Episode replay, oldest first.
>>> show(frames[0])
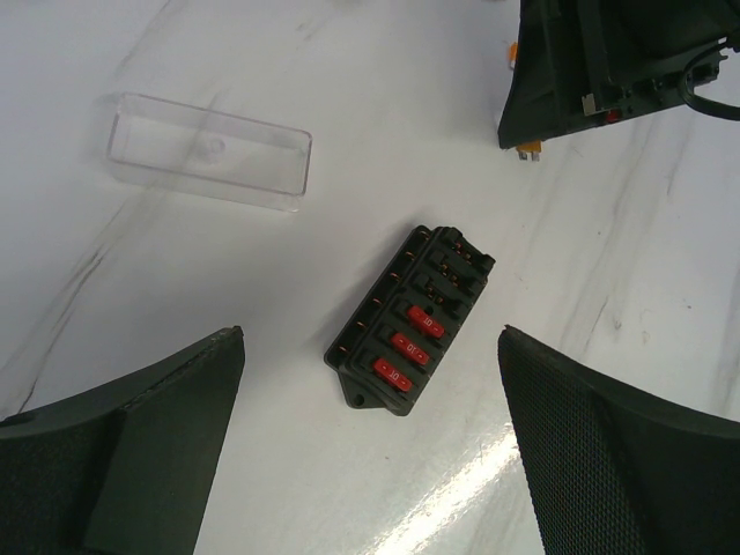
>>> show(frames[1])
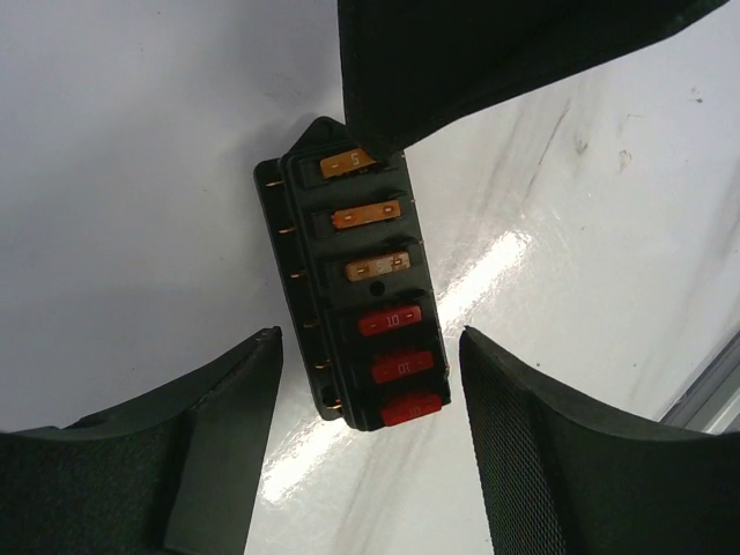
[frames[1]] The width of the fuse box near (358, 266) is 48 mm.
